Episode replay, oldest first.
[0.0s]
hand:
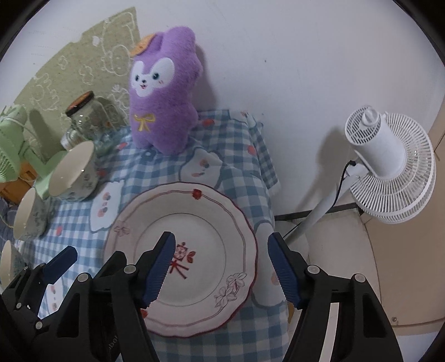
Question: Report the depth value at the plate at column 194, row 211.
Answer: 8.1 inches.

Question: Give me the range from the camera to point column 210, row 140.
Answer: 11.5 inches.

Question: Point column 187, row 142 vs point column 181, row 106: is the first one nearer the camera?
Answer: No.

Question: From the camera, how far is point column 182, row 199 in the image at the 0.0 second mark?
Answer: 8.2 inches.

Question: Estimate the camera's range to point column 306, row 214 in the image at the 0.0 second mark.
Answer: 34.6 inches.

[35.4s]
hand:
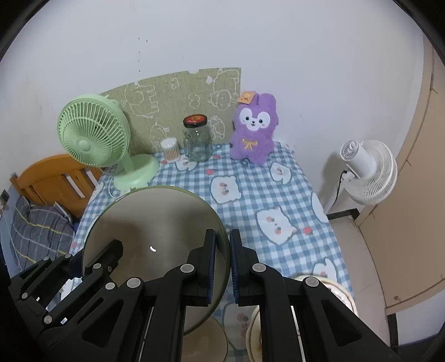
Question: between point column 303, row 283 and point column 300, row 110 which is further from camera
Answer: Point column 300, row 110.

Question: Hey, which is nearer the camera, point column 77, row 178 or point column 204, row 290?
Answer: Point column 204, row 290.

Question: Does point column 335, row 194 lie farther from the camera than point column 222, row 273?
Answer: Yes.

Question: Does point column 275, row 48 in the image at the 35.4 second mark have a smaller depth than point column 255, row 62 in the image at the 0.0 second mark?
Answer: No.

